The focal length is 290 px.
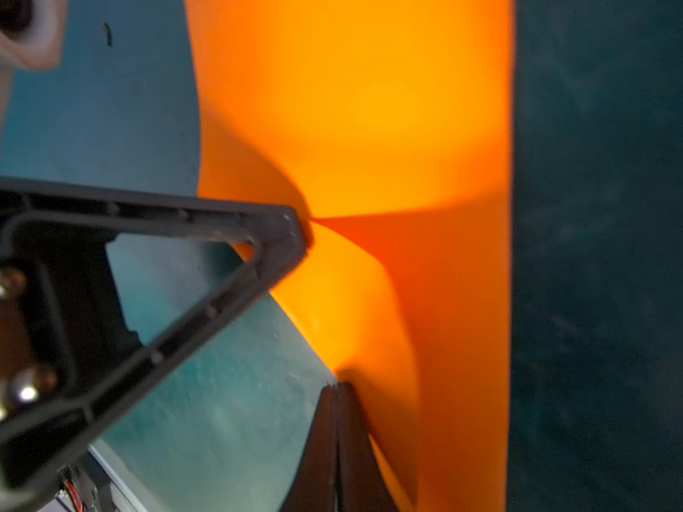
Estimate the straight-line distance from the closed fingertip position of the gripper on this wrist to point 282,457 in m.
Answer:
0.05

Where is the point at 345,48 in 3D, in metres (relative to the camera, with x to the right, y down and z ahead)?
(0.001, -0.046, 0.064)

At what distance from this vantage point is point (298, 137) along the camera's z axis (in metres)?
0.08

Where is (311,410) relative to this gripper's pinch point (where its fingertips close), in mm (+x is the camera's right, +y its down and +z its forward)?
(-7, 10, 14)

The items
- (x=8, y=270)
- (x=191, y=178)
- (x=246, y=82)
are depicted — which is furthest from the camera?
(x=191, y=178)

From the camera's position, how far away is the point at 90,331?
7.1cm

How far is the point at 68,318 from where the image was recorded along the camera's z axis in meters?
0.07

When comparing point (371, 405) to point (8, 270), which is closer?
point (8, 270)

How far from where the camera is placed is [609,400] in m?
0.07

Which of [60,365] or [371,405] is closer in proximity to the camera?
[60,365]

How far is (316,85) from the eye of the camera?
71mm

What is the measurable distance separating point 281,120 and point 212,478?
0.18 meters

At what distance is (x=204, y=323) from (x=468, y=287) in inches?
2.70

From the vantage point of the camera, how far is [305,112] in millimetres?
76

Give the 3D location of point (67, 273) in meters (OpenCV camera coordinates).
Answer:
(-0.067, 0.004, 0.068)

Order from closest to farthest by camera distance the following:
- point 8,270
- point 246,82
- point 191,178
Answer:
point 8,270 → point 246,82 → point 191,178

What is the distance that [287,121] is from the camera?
3.16 inches

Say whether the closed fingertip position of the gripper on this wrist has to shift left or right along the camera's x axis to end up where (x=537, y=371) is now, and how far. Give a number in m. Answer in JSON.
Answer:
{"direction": "right", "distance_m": 0.050}

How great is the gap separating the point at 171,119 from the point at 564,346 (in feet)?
0.48

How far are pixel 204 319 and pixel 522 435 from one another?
86 millimetres

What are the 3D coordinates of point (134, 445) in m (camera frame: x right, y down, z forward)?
(-0.152, 0.129, 0.213)

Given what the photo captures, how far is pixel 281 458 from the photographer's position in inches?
4.99

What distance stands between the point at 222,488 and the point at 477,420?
0.487 feet

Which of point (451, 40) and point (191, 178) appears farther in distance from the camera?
point (191, 178)

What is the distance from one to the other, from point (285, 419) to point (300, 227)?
7.9 centimetres

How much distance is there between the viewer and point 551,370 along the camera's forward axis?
0.07 m

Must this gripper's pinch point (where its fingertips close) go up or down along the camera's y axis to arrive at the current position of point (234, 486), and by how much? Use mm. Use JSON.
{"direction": "down", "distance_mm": 66}
